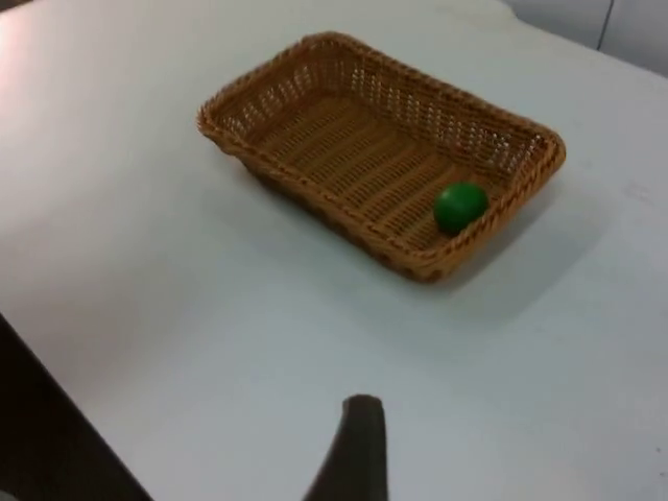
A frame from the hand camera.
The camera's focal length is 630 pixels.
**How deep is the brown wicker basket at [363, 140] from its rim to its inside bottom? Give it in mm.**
55 mm

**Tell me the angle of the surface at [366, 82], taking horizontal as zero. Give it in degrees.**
77 deg

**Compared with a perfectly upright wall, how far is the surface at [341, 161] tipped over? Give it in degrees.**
90 deg

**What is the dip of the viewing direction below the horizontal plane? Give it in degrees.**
46 deg

